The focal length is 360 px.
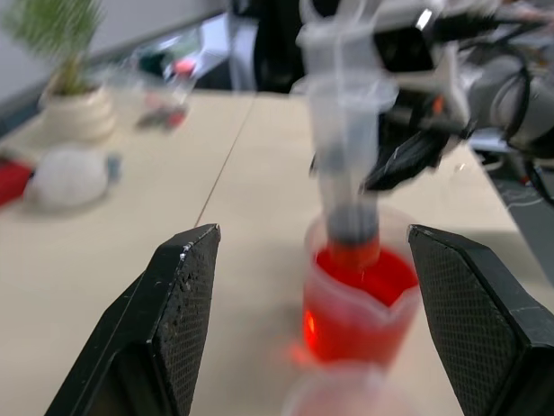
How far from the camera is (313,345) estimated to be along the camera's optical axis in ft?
0.883

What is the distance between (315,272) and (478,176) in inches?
15.19

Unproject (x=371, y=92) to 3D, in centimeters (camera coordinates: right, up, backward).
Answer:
(4.9, 6.0, -18.3)

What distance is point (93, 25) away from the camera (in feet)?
1.700

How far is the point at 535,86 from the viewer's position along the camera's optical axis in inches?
11.11

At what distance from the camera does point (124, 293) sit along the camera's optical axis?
0.217 feet

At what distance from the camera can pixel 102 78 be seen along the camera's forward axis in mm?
624

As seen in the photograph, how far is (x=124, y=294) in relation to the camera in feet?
0.216

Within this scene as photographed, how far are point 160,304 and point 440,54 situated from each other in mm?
235

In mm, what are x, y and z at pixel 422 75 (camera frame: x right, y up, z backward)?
(100, 92, -243)

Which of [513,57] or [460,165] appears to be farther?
[460,165]

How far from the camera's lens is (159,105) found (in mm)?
636

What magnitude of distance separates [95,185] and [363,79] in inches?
14.04

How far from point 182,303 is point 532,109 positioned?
0.334 meters

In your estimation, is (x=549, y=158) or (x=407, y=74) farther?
(x=549, y=158)

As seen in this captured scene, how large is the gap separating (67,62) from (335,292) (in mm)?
526

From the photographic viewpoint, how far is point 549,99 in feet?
0.942

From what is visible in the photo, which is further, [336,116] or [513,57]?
[513,57]

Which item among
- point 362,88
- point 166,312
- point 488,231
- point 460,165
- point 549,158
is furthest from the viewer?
point 460,165

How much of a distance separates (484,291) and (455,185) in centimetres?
47.6

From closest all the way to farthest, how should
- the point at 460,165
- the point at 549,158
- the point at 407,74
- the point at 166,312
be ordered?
the point at 166,312
the point at 407,74
the point at 549,158
the point at 460,165

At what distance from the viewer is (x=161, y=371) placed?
0.198ft

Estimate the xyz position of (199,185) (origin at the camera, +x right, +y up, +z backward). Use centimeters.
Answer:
(-10.4, 2.9, -47.8)
